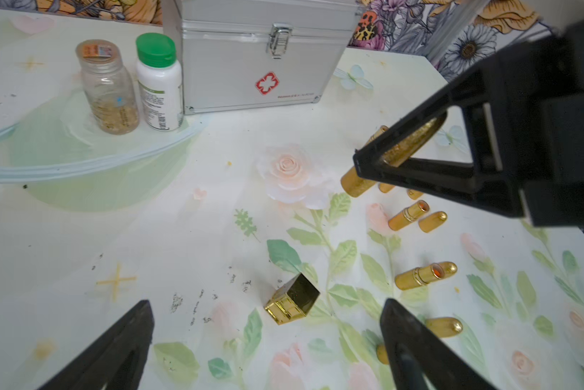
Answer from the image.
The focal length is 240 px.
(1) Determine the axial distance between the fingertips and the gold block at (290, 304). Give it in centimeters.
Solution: 7.3 cm
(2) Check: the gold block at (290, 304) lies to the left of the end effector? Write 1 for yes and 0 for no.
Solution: 0
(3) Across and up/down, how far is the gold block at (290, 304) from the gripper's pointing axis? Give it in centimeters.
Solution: 1.7 cm right; 9.1 cm down
